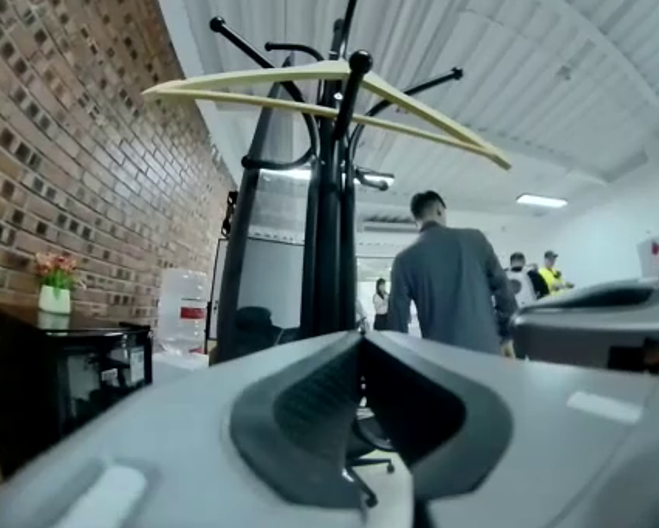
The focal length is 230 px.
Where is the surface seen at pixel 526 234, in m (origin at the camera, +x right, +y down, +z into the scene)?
(4.014, -0.444, 3.803)

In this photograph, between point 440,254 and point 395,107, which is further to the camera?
point 395,107

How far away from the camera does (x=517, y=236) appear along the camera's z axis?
4028 millimetres

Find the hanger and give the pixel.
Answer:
(297, 75)

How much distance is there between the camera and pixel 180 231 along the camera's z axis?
1.433m

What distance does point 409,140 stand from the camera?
2.110 metres

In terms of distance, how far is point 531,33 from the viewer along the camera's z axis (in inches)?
29.27

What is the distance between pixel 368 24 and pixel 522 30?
1094 mm

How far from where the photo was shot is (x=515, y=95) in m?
1.305

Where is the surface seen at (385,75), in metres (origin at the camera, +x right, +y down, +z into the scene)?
(0.415, -1.428, 1.375)

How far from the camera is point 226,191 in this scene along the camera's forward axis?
2130 millimetres

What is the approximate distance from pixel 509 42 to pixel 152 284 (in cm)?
281.5

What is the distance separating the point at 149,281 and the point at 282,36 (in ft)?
5.769

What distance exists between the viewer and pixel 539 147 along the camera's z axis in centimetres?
189.1

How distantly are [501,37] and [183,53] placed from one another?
6.929 ft

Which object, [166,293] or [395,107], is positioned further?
[395,107]

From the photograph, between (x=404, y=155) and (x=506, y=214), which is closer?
(x=404, y=155)

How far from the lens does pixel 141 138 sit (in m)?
0.878
